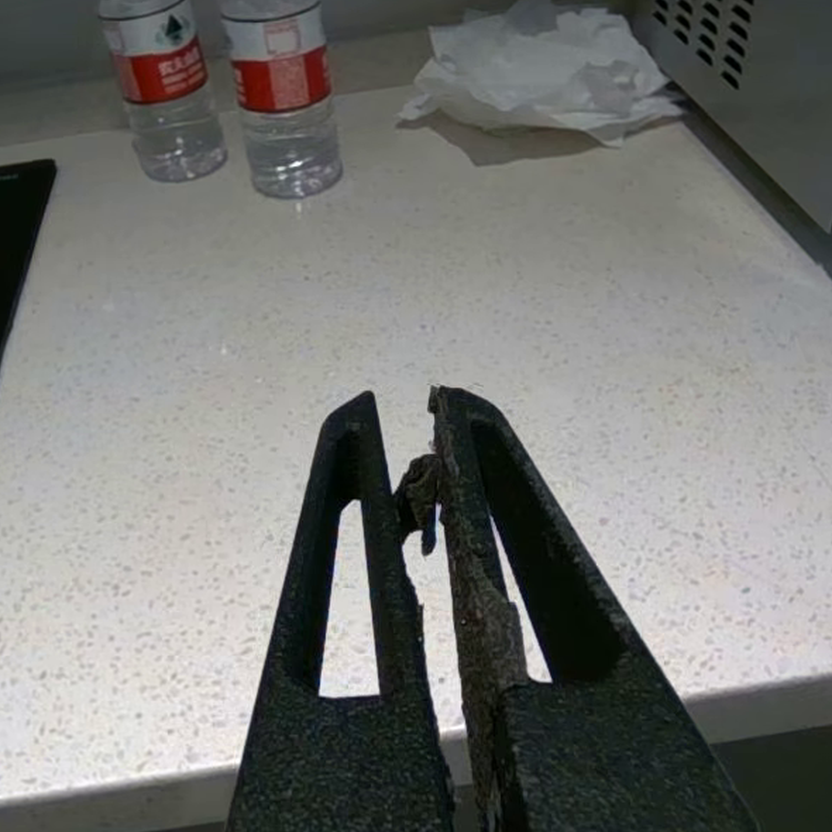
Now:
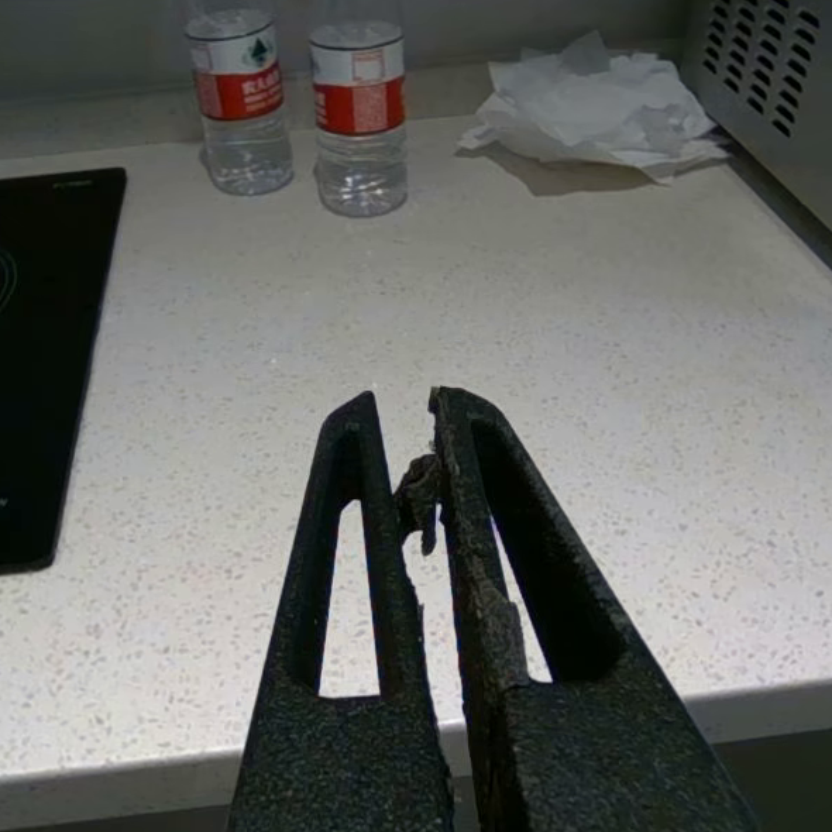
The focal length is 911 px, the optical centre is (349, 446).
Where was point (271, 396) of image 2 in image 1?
[179, 395]
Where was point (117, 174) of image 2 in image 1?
[46, 165]
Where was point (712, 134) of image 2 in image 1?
[666, 90]
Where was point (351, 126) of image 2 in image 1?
[271, 103]
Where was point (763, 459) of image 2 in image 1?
[696, 441]
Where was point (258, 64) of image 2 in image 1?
[174, 42]
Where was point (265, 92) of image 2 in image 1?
[185, 71]
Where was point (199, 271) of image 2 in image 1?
[119, 264]
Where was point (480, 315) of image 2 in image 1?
[406, 297]
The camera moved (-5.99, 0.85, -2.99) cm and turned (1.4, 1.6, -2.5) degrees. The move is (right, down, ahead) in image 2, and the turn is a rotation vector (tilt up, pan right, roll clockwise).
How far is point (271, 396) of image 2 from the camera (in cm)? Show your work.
In image 1: (179, 395)
Lens distortion: small
Corrected for the turn = (179, 395) rotated by (-1.4, -1.6, 2.5) degrees = (155, 409)
Disparity in x = 155 - 271 = -116 px
Pixels from centre = 155 - 349 = -194 px
Depth = (focal length * move right - pixels from centre * move ahead) / disparity = (911 * (-5.99) - (-194) * (-2.99)) / (-116) = (-5456.89 - 580.06) / (-116) = -6036.95 / (-116) = 52.0 cm
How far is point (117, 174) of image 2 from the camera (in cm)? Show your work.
In image 1: (46, 165)
Lens distortion: small
Corrected for the turn = (46, 165) rotated by (-1.4, -1.6, 2.5) degrees = (32, 173)
Disparity in x = 32 - 117 = -85 px
Pixels from centre = 32 - 349 = -317 px
Depth = (focal length * move right - pixels from centre * move ahead) / disparity = (911 * (-5.99) - (-317) * (-2.99)) / (-85) = (-5456.89 - 947.83) / (-85) = -6404.72 / (-85) = 75.3 cm
